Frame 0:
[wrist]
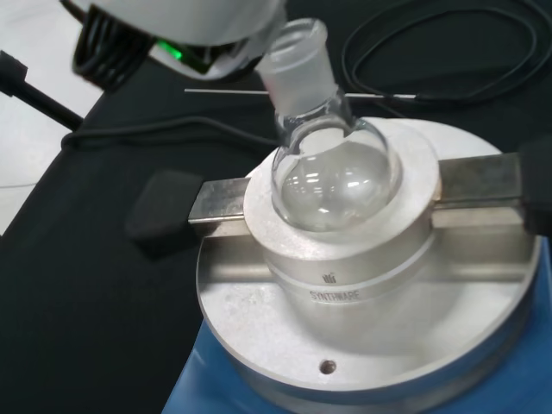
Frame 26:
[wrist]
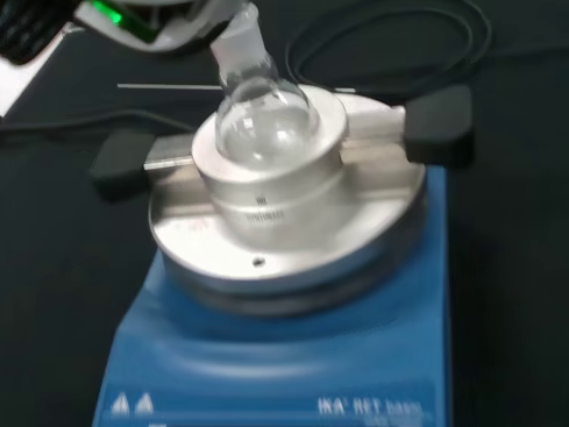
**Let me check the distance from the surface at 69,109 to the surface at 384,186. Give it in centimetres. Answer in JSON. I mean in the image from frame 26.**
{"result_cm": 42.7}

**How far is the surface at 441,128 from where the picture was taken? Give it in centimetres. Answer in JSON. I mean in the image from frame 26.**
{"result_cm": 31.3}

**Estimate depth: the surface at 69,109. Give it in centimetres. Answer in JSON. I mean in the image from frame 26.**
{"result_cm": 67.0}

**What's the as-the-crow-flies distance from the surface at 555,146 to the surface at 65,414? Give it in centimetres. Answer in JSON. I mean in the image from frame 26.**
{"result_cm": 34.5}

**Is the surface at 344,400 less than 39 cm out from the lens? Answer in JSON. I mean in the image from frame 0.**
{"result": true}

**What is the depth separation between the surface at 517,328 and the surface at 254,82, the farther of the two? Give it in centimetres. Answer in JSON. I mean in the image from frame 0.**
{"result_cm": 32.1}

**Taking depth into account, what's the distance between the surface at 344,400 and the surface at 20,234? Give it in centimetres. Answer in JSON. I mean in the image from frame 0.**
{"result_cm": 37.7}

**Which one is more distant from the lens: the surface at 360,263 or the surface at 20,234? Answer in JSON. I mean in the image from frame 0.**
{"result": "surface at 20,234"}

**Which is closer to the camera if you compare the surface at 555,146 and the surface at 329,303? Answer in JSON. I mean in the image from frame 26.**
{"result": "surface at 329,303"}

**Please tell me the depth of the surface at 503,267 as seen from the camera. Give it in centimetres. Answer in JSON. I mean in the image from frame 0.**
{"result_cm": 19.0}

